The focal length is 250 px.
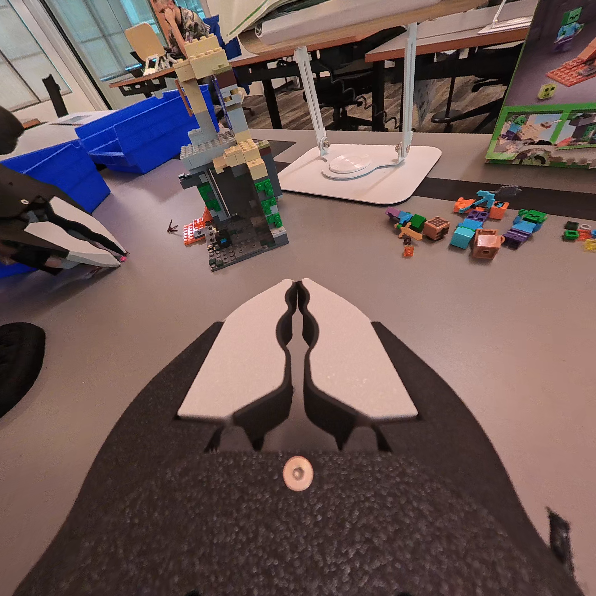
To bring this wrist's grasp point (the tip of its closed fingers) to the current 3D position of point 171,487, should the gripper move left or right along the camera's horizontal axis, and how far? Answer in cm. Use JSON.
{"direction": "left", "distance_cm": 2.4}

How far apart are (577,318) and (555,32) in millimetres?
270

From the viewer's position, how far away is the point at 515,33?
928 millimetres

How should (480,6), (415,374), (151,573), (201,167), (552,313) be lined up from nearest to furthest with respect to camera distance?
(151,573), (415,374), (552,313), (201,167), (480,6)

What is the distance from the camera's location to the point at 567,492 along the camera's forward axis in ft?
0.391

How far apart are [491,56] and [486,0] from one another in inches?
60.36

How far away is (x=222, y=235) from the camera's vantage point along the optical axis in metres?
0.303

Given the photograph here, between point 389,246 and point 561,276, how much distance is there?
133 mm

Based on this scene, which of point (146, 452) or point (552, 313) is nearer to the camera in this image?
point (146, 452)

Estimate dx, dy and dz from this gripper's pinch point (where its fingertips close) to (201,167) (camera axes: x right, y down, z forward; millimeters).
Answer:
(-117, -150, 159)

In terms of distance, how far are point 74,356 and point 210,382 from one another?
26.5 cm

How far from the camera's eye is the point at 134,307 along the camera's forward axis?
27.9cm

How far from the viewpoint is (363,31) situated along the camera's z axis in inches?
10.03

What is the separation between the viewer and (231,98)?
0.756 ft

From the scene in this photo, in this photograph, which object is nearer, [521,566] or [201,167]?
[521,566]

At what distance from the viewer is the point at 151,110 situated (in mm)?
556

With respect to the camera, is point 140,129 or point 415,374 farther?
point 140,129

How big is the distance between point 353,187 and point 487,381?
0.916 feet

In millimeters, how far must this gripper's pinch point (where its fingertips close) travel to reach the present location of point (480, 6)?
2206

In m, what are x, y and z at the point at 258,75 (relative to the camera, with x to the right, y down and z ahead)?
(-0.292, -1.641, 1.847)

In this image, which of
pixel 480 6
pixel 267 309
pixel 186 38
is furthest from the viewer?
pixel 186 38

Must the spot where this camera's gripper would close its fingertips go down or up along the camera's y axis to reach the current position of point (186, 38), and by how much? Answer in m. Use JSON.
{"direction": "up", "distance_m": 3.076}

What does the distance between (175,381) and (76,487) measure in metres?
0.178

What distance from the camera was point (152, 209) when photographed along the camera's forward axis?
0.451 m

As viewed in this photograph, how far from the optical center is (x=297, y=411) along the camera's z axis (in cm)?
17.0

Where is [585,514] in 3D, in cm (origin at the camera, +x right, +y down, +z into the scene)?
(13.0, 9.8, 11.3)

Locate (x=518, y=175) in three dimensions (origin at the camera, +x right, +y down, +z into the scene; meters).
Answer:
(0.257, -0.143, 0.292)
